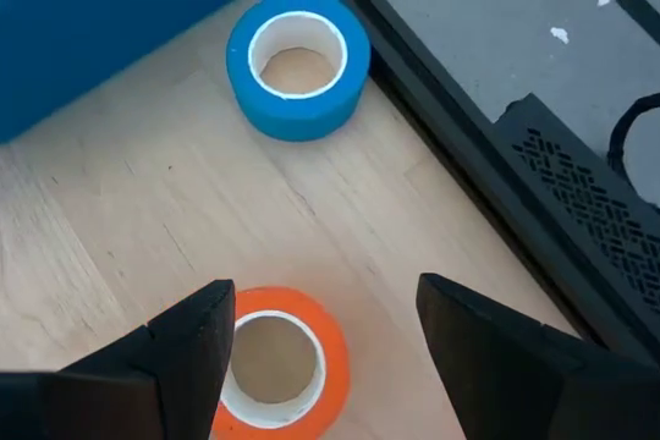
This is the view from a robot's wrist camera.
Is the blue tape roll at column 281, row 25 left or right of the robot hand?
left
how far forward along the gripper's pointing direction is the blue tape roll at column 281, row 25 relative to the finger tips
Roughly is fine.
about 4 inches
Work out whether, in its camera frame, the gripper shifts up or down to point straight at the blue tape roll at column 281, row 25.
up
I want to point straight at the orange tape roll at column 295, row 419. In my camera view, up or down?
down
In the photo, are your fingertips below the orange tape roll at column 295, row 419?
no
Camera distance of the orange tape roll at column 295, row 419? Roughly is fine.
about 6 inches
